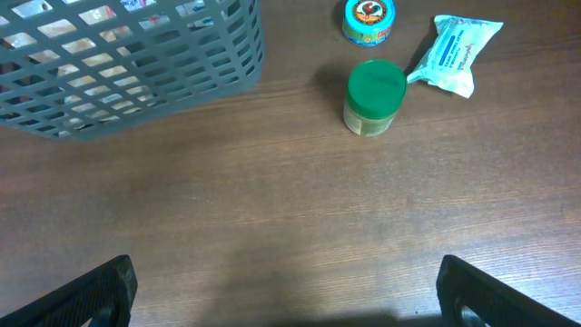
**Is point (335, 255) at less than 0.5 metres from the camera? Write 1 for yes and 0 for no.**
1

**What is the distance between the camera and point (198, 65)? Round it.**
About 0.35 metres.

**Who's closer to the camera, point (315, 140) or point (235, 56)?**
Point (235, 56).

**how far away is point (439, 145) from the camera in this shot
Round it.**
About 0.39 metres.

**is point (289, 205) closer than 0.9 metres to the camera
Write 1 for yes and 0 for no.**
1

